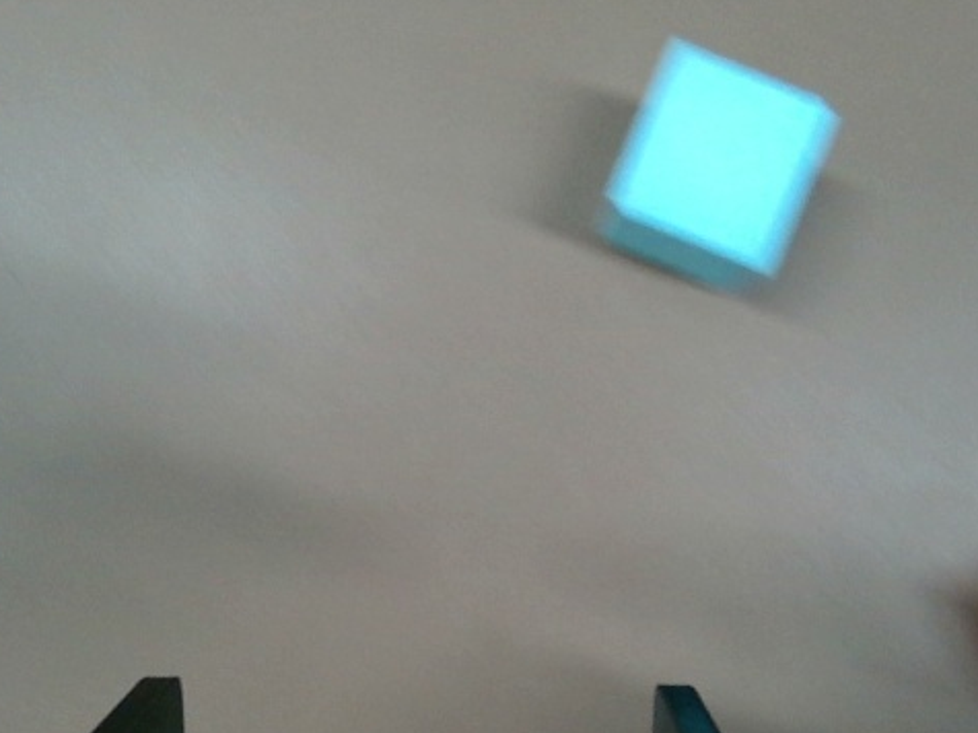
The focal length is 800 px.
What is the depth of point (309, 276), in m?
0.347
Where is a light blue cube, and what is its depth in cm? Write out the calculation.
Location: (725, 147)
Endpoints: (675, 270), (758, 72)
Size in pixels = sqrt((758 - 675)^2 + (270 - 72)^2) = 215 px
True size ≈ 7.7 cm
Depth = focal length * true size / size in pixels = 800 * 7.7 / 215 = 28.7 cm
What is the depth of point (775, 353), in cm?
33.9
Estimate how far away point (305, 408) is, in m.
0.348
